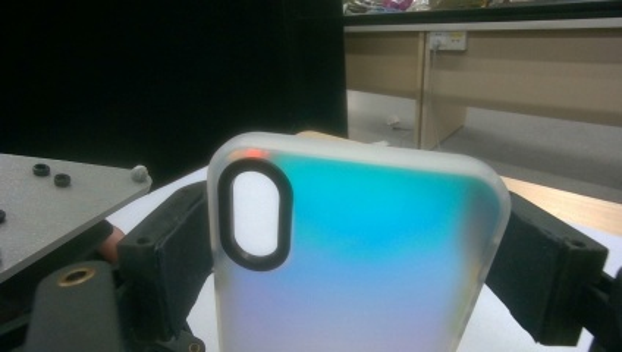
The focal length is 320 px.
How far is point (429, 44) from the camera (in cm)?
152.2
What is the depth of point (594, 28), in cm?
113.5
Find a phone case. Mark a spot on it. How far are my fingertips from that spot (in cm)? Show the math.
Where the fingertips would meet: at (336, 194), depth ≈ 11.2 cm
Phone case: at (364, 283), depth ≈ 8.2 cm
Forward = object depth - fingertip depth = 8.2 - 11.2 = -3.0 cm
Right of the fingertips ≈ 0.5 cm
Down from the fingertips ≈ 2.1 cm
Straight-line distance = √(forward² + right² + down²) = √((-3.0)² + 0.5² + 2.1²) = 3.7 cm
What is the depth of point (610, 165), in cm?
155.0
